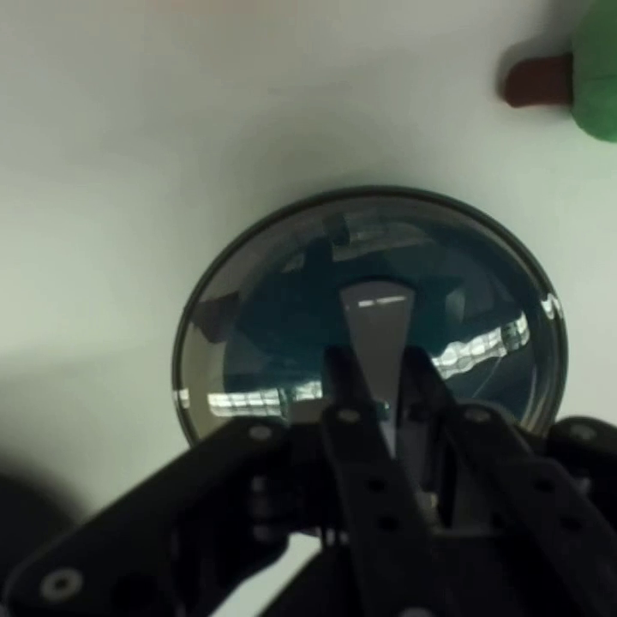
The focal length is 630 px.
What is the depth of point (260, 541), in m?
0.12
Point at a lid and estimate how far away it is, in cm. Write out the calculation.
Position in the image: (377, 271)
Opposite edges: (182, 317), (559, 306)
Size in the image = √((559 − 182)² + (317 − 306)²) = 377 px
True size ≈ 11.0 cm
Depth = focal length × true size ÷ size in the image = 630 × 11.0 ÷ 377 = 18.4 cm
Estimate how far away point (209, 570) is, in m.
0.11
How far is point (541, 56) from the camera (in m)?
0.20
